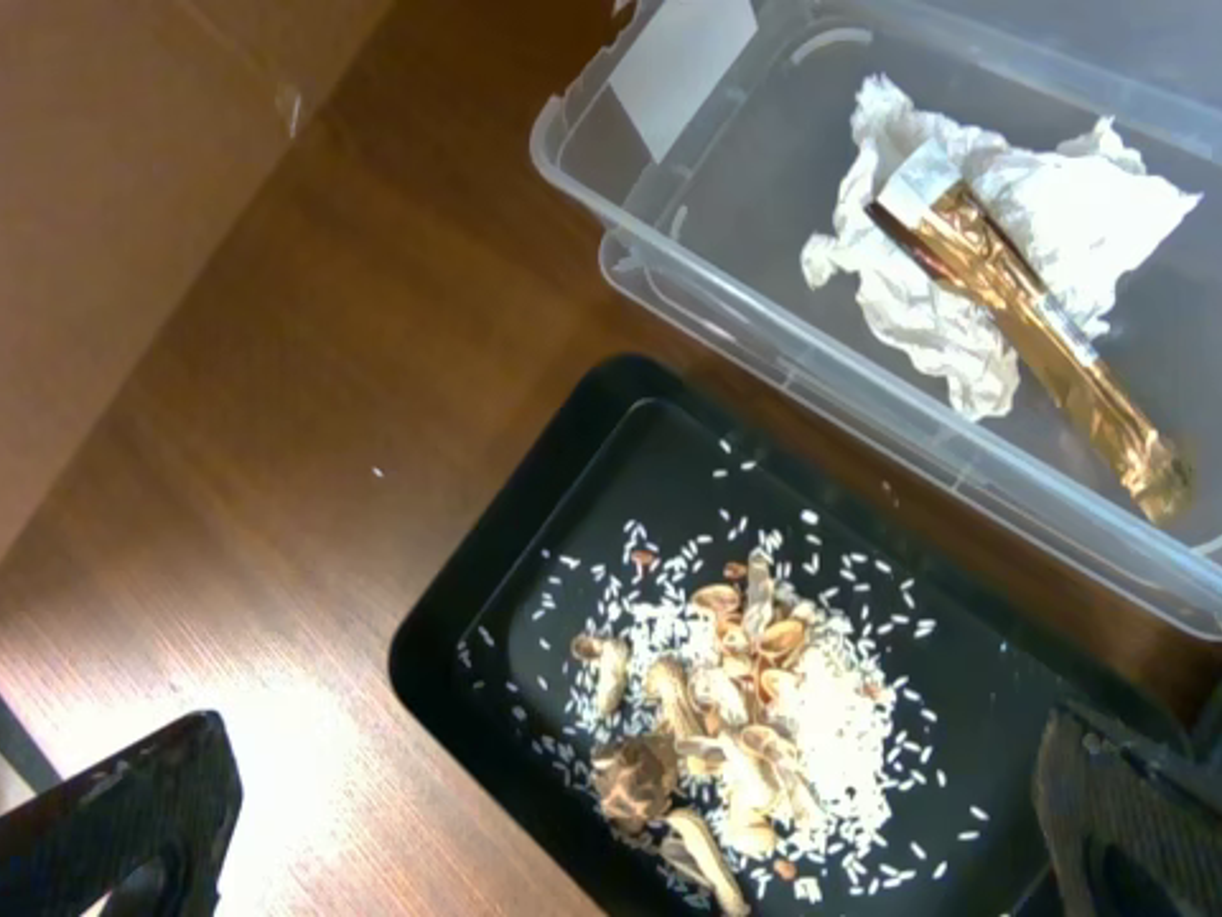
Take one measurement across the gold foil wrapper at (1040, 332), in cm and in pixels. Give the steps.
Actual span ≈ 14.7 cm
Edges: (925, 207), (1190, 496)
Apparent span = sqrt((1190 - 925)^2 + (496 - 207)^2) = 392 px
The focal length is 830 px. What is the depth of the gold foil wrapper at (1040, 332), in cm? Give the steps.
Depth = focal length * actual span / apparent span = 830 * 14.7 / 392 = 31.1 cm
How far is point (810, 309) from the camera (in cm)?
38.1
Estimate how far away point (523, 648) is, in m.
0.392
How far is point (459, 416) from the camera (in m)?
0.436
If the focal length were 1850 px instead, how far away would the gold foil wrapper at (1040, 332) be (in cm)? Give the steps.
Depth = focal length * actual span / apparent span = 1850 * 14.7 / 392 = 69.4 cm
